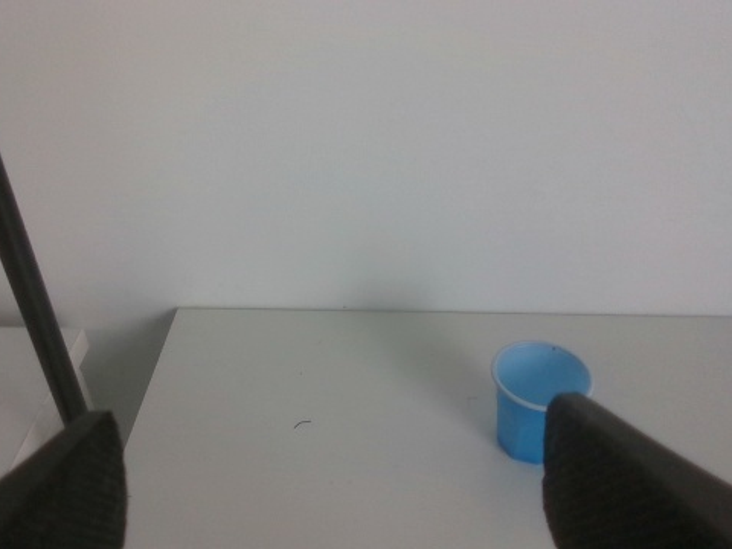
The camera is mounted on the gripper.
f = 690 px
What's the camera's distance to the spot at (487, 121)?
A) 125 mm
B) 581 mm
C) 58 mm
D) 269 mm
B) 581 mm
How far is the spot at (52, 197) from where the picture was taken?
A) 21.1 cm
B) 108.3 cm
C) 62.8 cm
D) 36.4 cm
C) 62.8 cm
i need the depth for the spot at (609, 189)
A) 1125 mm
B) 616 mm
B) 616 mm
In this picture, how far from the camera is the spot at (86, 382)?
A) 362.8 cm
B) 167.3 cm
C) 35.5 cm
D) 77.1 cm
D) 77.1 cm
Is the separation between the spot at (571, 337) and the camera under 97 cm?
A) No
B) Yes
B) Yes
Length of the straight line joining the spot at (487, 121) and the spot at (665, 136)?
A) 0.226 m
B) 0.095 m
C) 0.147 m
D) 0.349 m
C) 0.147 m
